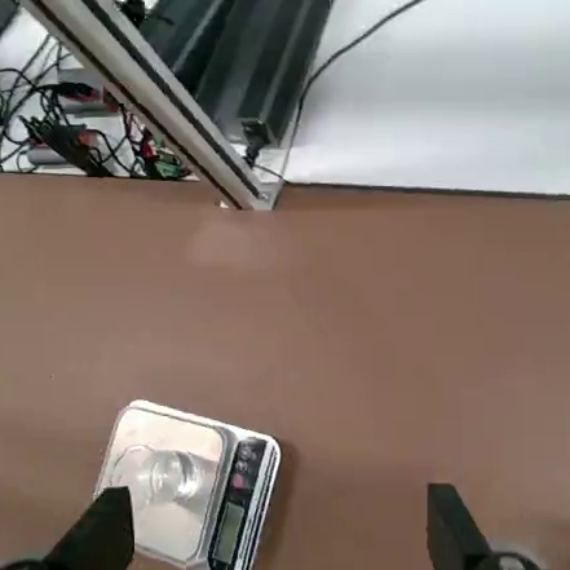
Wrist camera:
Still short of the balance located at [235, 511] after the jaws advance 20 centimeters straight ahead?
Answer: yes
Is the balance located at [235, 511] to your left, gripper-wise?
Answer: yes
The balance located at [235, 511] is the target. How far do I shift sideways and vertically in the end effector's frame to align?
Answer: 7.0 centimeters left, 18.9 centimeters down
